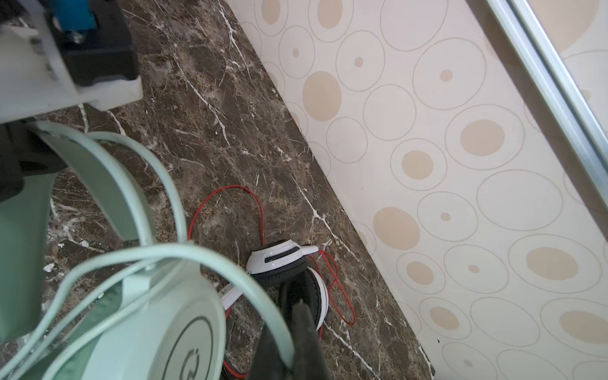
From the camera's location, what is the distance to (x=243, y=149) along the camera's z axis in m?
0.500

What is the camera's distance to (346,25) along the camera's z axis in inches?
18.63

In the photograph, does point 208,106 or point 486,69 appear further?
point 208,106

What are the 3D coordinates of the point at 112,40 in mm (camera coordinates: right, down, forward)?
(-90, -66, 106)

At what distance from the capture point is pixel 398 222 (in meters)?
0.581

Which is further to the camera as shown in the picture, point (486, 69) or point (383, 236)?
point (383, 236)

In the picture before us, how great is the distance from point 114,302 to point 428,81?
49.8 cm

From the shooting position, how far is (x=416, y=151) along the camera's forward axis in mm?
496

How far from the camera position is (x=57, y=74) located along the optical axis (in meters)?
0.104

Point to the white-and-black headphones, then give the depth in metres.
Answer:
(289, 266), 0.374 metres

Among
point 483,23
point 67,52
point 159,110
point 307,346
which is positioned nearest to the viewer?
point 307,346

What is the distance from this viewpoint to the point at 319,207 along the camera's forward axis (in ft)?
1.935

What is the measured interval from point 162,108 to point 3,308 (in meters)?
0.337

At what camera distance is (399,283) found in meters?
0.644

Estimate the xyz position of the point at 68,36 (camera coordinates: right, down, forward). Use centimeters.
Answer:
(-10.1, -6.2, 9.6)

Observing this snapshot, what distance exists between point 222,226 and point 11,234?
0.893 ft

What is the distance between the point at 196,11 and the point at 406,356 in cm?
90.2

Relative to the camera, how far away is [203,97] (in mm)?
476
